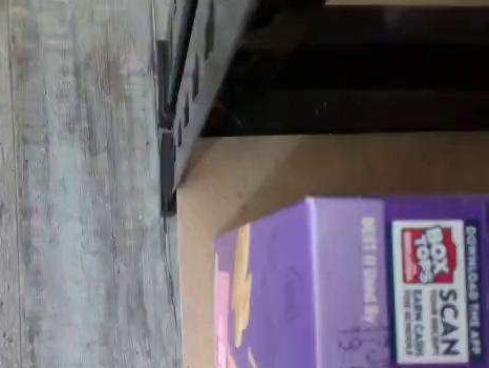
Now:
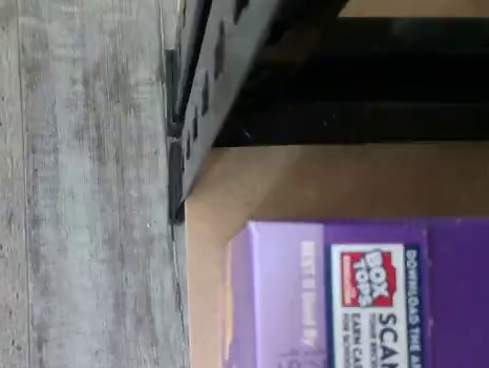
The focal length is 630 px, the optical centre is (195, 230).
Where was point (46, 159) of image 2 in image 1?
[37, 150]
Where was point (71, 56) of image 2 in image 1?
[62, 46]
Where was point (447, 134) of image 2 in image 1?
[439, 123]
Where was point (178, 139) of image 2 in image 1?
[170, 129]
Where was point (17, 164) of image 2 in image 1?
[8, 155]
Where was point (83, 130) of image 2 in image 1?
[74, 121]
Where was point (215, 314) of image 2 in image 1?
[207, 305]
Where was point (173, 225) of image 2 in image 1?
[165, 217]
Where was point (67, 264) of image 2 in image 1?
[59, 256]
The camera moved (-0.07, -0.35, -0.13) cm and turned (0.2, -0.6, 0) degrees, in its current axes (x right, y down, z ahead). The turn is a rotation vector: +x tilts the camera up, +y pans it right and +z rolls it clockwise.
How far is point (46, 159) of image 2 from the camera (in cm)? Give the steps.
Match in image 1: (37, 150)
Lens distortion: small
Without the rotation = (37, 150) rotated by (-0.2, 0.6, 0) degrees = (44, 152)
Shift in y = 152 − 159 = -7 px, too small to triangulate
Depth by eye ≈ 38.1 cm
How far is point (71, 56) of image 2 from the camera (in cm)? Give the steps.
Match in image 1: (62, 46)
Lens distortion: small
Without the rotation = (62, 46) rotated by (-0.2, 0.6, 0) degrees = (69, 49)
Shift in y = 49 − 56 = -7 px, too small to triangulate
Depth by eye ≈ 38.8 cm
